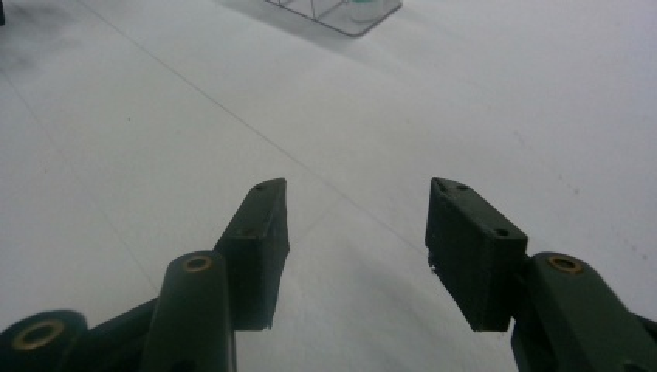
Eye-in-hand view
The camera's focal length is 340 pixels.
The spot at pixel (495, 20) and the spot at pixel (586, 256) differ in depth, and the closer of them is the spot at pixel (586, 256).
The camera sees the spot at pixel (278, 320) at a depth of 5.6 inches.
The image puts the spot at pixel (388, 216) at a depth of 6.4 inches.
Looking through the camera, the spot at pixel (628, 117) is about 7.0 inches away.
From the lens, the spot at pixel (564, 194) is about 6.2 inches away.
In this image, the depth of the spot at pixel (558, 138) is roughly 6.9 inches.
The distance separating the spot at pixel (495, 20) and the spot at pixel (388, 216) is roughly 6.9 inches.
